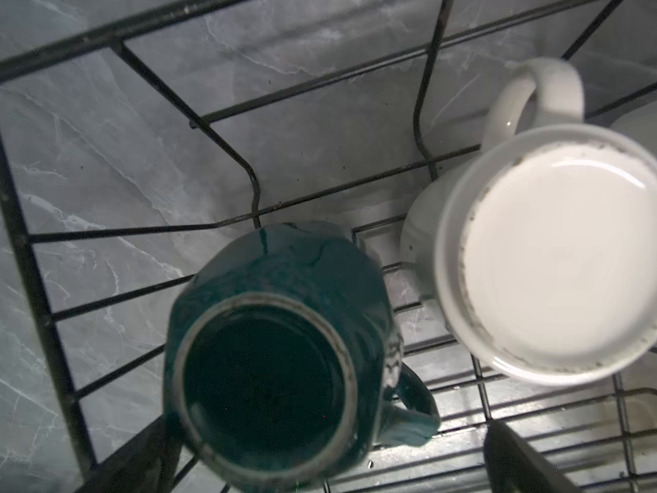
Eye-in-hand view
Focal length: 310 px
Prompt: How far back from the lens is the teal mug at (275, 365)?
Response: about 7.7 centimeters

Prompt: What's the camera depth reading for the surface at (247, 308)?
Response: about 7.5 centimeters

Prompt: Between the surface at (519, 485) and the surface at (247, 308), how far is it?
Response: about 7.8 centimeters

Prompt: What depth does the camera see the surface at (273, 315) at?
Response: about 7.5 centimeters

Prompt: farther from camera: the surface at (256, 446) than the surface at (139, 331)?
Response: no

